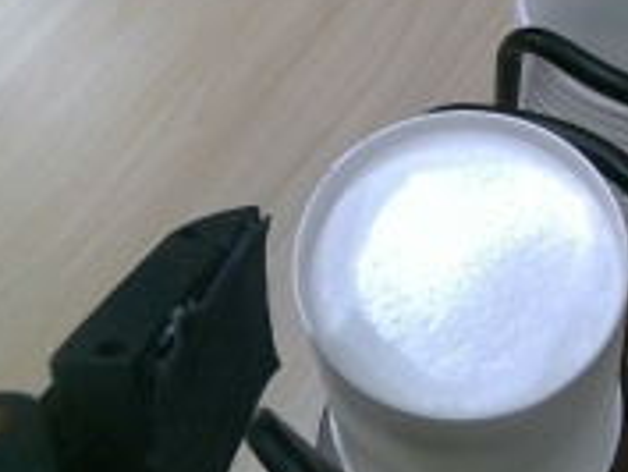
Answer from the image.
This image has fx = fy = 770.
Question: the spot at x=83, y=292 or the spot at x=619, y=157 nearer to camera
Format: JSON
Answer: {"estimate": "spot at x=619, y=157"}

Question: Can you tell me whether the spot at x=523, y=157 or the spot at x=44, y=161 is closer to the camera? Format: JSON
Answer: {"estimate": "spot at x=523, y=157"}

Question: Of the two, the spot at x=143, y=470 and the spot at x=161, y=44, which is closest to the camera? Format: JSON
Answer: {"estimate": "spot at x=143, y=470"}

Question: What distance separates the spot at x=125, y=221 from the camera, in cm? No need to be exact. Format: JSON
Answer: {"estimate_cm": 32}

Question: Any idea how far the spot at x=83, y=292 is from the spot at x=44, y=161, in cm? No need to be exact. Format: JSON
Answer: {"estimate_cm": 7}

